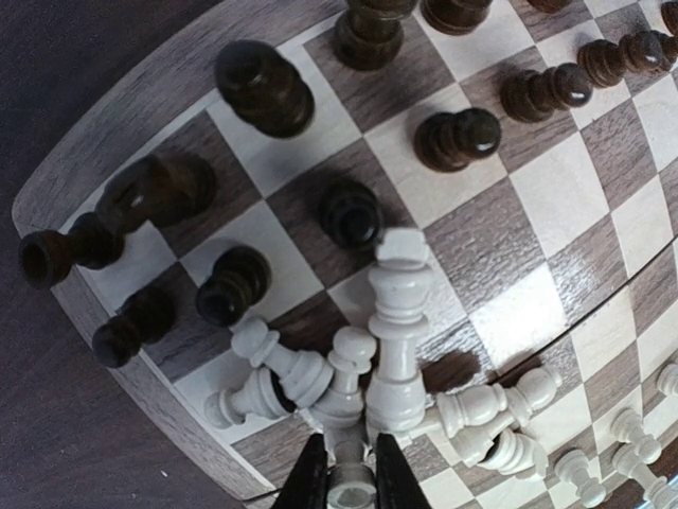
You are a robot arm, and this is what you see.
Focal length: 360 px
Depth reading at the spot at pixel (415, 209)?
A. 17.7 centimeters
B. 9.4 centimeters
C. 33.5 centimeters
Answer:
B
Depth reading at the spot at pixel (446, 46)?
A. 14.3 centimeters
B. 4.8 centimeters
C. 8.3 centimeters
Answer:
C
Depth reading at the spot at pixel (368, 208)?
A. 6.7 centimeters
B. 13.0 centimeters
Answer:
A
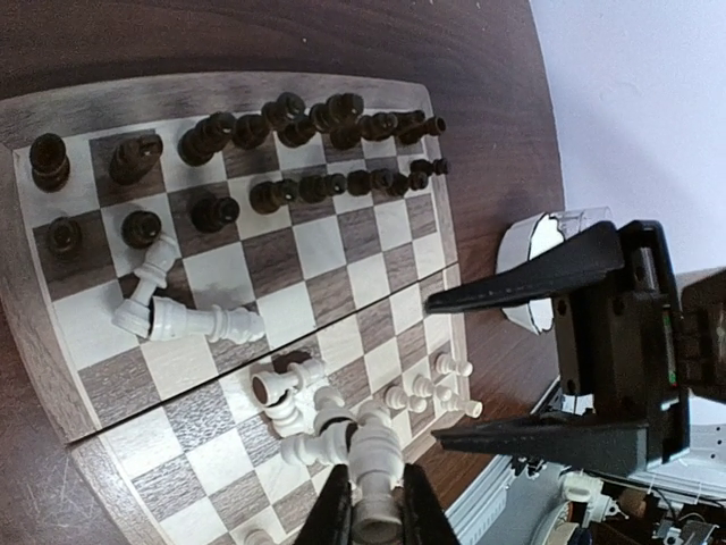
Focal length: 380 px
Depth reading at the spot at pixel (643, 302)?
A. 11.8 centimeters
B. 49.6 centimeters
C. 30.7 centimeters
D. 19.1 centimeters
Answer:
A
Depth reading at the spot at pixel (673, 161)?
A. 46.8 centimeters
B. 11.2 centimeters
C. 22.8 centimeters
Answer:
A
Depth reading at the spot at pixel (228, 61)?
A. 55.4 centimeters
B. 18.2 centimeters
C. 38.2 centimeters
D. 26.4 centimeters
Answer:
B
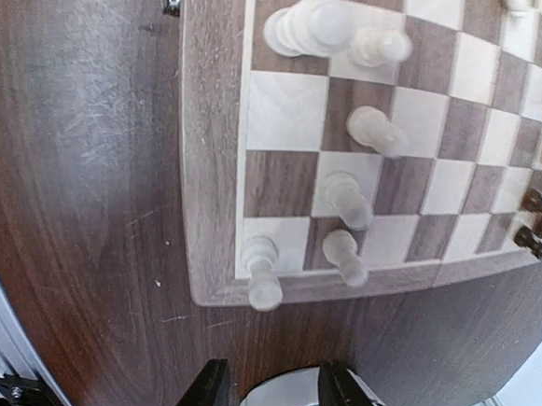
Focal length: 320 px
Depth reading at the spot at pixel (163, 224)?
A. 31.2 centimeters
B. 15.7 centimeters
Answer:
B
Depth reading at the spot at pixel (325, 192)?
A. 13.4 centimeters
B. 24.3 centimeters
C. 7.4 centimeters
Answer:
A
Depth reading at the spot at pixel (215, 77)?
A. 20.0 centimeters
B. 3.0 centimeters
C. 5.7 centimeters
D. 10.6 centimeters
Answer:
D
